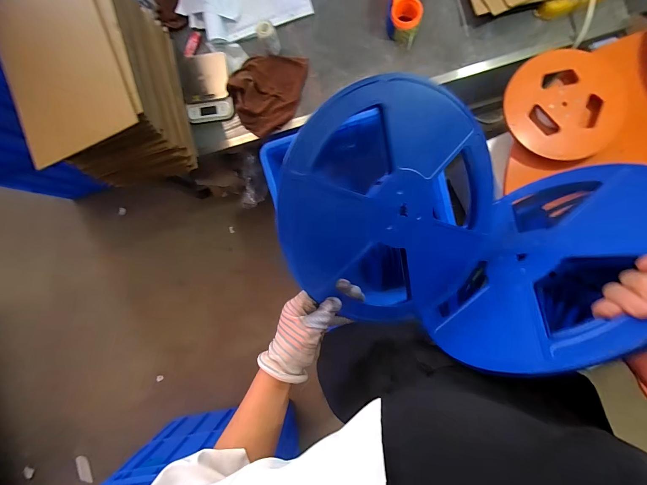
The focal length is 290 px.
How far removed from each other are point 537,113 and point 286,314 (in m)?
0.803

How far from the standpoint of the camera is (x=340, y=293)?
38.2 centimetres

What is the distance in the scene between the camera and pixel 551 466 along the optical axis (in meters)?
0.193

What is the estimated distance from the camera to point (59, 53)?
790 mm

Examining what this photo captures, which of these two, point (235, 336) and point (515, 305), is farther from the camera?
point (235, 336)

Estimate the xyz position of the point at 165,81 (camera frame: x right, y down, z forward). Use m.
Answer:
(-0.434, -0.442, 0.787)

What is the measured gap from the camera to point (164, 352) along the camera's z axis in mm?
1470

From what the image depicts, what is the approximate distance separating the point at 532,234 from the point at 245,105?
776mm

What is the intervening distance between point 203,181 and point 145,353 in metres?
0.937

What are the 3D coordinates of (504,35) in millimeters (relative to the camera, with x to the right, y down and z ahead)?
(513, -587, 814)

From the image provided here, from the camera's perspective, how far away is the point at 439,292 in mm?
426

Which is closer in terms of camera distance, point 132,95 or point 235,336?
point 132,95

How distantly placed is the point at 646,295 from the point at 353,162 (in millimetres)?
302

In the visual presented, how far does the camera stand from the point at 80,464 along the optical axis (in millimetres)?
1388

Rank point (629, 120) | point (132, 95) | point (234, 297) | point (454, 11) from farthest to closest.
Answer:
point (234, 297), point (454, 11), point (629, 120), point (132, 95)

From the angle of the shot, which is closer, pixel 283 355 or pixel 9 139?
pixel 283 355

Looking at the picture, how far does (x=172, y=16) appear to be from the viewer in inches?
35.33

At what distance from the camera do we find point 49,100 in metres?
0.763

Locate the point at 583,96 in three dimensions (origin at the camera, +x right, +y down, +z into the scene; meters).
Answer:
(0.642, -0.362, 0.710)

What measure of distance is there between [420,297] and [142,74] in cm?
79.7

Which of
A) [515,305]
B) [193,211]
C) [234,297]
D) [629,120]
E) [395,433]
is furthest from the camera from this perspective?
[234,297]

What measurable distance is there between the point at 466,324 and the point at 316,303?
205 millimetres

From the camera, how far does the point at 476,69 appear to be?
31.73 inches
